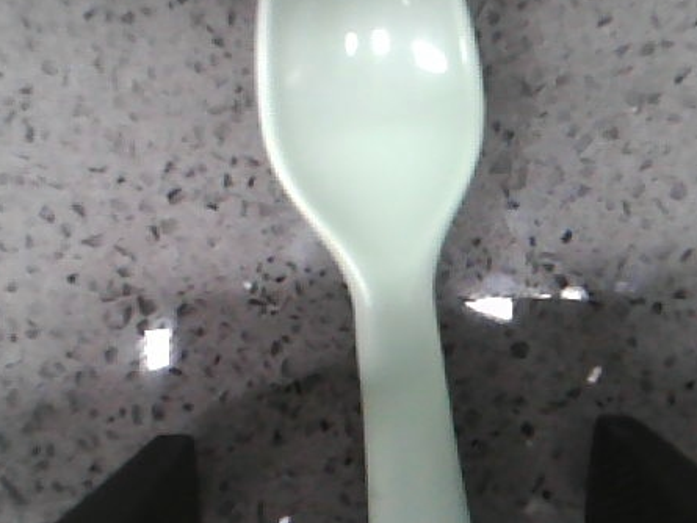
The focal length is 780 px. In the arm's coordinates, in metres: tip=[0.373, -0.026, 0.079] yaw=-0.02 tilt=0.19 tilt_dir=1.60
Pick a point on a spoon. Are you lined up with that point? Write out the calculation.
Spoon: at (378, 223)
Going straight down, the gripper lands at: (390, 478)
Error right in the image ~ -0.003 m
Error up in the image ~ 0.040 m
Image right, in the arm's axes = (cos(yaw), sin(yaw)) = (cos(-0.02), sin(-0.02)) = (1.000, -0.020)
Image up, in the arm's axes = (-sin(yaw), cos(yaw)) = (0.020, 1.000)
Move = error right * image right + error up * image up = -0.003 * (1.000, -0.020) + 0.040 * (0.020, 1.000) = (-0.002, 0.040) m
New position = tip + move = (0.373, -0.026) + (-0.002, 0.040) = (0.371, 0.014) m
Distance to move = sqrt((-0.002)**2 + 0.040**2) = 0.040 m
Lined up (within 0.02 m)? 0.040 >= 0.02, so no
